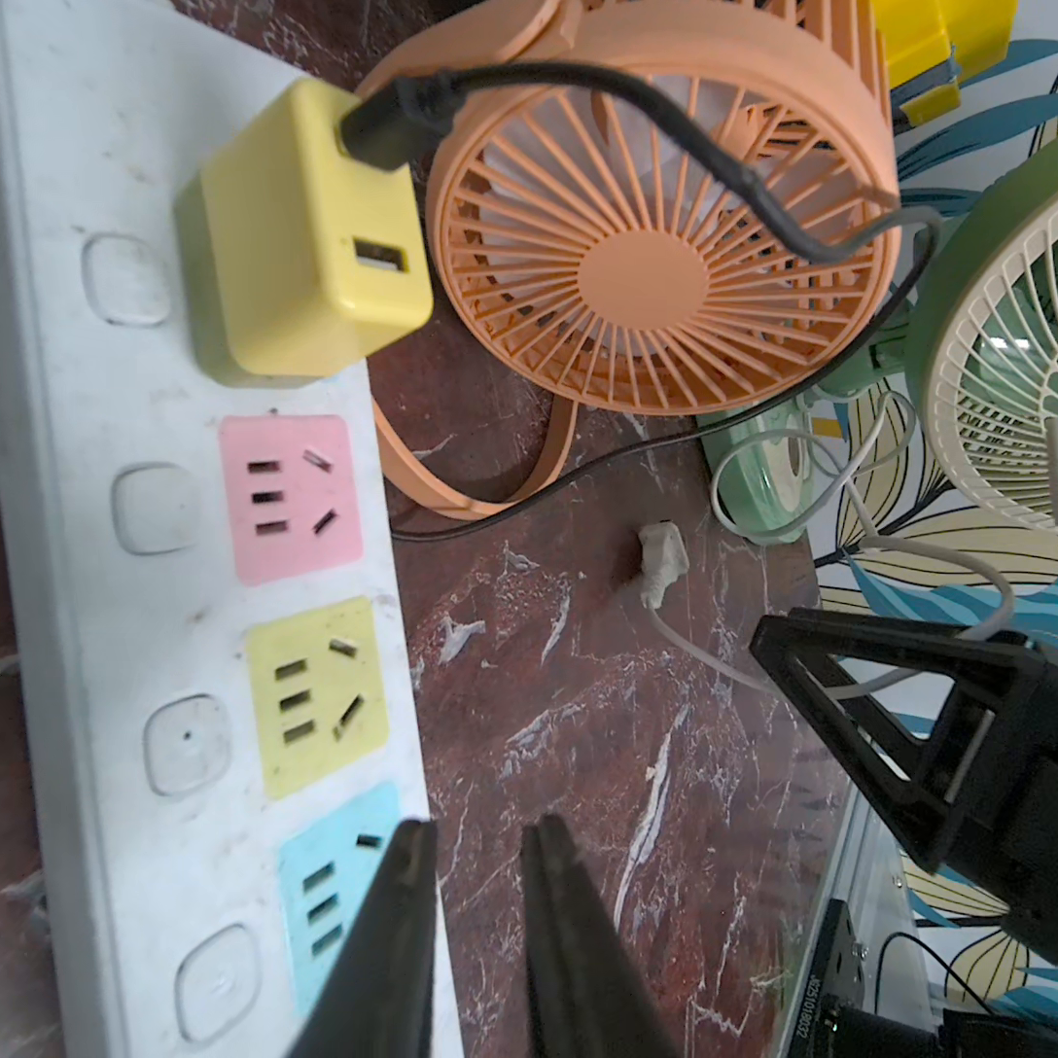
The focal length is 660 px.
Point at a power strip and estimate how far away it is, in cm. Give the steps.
Pixel: (184, 723)
Edges: (2, 513), (378, 465)
Apparent span = √((378 - 2)² + (513 - 465)²) = 379 px
Actual span ≈ 7.8 cm
Distance from the camera = focal length · actual span / apparent span = 660 · 7.8 / 379 = 13.6 cm
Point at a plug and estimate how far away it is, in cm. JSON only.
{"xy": [300, 225], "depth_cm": 11.0}
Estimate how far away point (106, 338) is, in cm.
12.3
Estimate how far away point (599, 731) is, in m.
0.29
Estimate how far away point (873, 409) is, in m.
0.60
